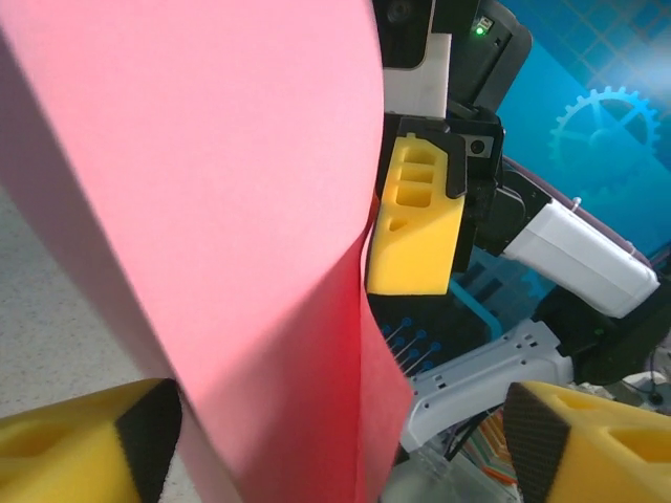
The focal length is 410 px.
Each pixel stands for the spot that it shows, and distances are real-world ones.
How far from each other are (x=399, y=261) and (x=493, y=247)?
0.203 metres

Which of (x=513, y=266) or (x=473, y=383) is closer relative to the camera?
(x=473, y=383)

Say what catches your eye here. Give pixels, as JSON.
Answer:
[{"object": "sheet", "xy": [232, 210]}]

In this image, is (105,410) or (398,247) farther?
(398,247)

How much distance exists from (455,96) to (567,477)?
0.213 meters

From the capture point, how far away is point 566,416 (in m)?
0.070

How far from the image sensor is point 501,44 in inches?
8.87

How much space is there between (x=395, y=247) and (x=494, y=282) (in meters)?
0.660

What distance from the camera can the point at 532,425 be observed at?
7.6cm

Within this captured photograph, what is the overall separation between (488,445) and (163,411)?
840mm

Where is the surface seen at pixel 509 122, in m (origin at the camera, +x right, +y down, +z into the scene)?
(0.278, -0.206, 0.649)

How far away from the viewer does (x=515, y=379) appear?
41.0 cm

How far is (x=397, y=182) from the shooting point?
5.14 inches

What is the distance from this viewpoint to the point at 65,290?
0.469 m

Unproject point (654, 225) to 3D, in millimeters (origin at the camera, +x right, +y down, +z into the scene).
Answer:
(525, -41, 664)

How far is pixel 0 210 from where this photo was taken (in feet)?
1.610

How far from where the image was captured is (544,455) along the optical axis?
2.81 inches

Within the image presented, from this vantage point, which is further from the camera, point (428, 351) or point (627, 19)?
point (428, 351)
